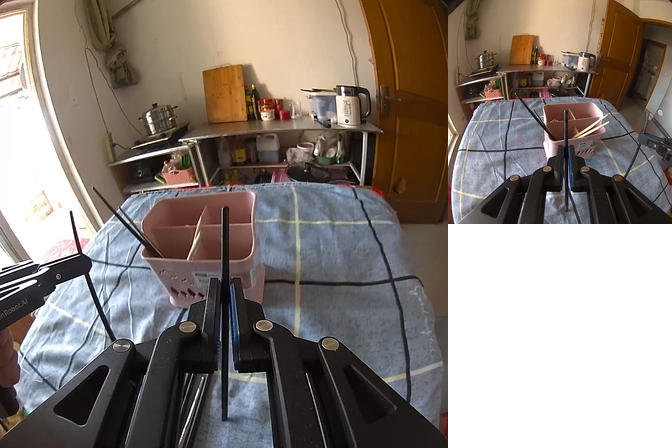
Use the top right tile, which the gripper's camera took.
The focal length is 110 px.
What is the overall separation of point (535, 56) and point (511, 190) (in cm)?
157.2

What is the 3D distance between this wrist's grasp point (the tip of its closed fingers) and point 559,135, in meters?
0.13

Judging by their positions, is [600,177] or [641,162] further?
[641,162]

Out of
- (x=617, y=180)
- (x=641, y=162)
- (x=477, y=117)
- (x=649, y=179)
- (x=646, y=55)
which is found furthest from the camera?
(x=646, y=55)

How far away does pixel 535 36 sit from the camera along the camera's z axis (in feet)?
3.96

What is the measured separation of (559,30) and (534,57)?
55.0 cm

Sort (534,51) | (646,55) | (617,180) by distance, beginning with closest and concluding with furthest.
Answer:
(617,180)
(534,51)
(646,55)

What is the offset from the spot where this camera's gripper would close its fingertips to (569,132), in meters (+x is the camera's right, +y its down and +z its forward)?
(0.017, 0.009, 0.143)

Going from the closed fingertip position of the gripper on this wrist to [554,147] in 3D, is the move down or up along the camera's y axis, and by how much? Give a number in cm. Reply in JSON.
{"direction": "down", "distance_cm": 3.4}

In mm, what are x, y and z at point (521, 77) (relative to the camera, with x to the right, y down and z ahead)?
(-552, -496, 1392)

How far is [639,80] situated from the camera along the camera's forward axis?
2.63 meters

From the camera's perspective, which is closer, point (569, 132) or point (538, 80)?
point (569, 132)

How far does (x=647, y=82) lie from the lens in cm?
273.7

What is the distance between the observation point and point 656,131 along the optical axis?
681mm

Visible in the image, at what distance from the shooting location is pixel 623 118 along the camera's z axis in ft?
1.64

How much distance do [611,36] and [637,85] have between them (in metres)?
2.51

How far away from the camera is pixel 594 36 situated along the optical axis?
4.399ft

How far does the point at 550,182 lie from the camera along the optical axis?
0.07 m

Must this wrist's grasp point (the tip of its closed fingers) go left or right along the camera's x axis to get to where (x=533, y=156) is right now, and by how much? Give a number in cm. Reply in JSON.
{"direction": "left", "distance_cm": 8.8}

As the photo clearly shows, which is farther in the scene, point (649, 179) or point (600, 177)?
point (649, 179)

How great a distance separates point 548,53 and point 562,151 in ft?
5.23

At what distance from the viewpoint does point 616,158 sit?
11.74 inches

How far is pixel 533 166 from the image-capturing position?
0.26 m

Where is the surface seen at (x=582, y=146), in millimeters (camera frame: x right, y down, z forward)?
(56, 87, 256)

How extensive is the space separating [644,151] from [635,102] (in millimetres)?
2949

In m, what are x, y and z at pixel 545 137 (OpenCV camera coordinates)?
(-0.043, 0.073, 0.300)

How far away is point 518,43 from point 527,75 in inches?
19.90
